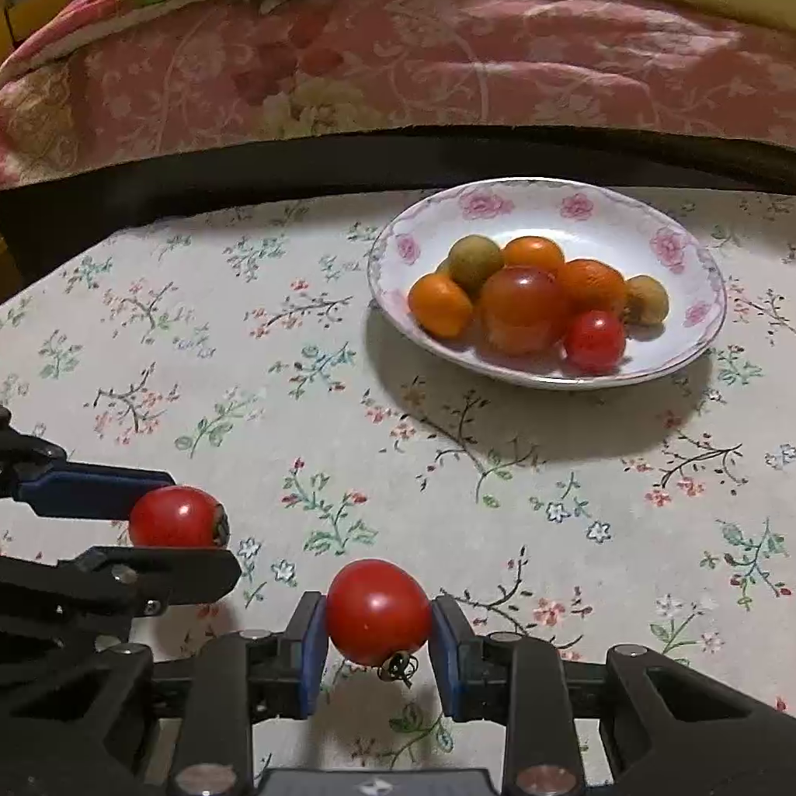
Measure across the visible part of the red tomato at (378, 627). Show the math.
Actual size: about 2.7 cm
Edges: (378, 560), (378, 665)
Size in pixels = 665 - 560 = 105 px
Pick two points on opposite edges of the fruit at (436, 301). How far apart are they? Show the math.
Actual size: about 3.1 cm
Edges: (416, 281), (464, 329)
Size in pixels = sqrt((464 - 416)^2 + (329 - 281)^2) = 68 px
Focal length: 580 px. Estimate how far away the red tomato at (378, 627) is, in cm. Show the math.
Distance = focal length * actual size / size in pixels = 580 * 2.7 / 105 = 14.9 cm
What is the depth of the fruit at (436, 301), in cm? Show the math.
Distance = focal length * actual size / size in pixels = 580 * 3.1 / 68 = 26.4 cm
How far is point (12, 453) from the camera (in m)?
0.149
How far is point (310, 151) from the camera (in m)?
0.362
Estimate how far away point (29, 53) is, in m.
0.336
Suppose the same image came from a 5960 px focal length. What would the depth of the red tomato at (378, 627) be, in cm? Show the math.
Distance = focal length * actual size / size in pixels = 5960 * 2.7 / 105 = 153.3 cm
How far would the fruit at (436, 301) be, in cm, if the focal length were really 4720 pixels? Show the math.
Distance = focal length * actual size / size in pixels = 4720 * 3.1 / 68 = 215.2 cm
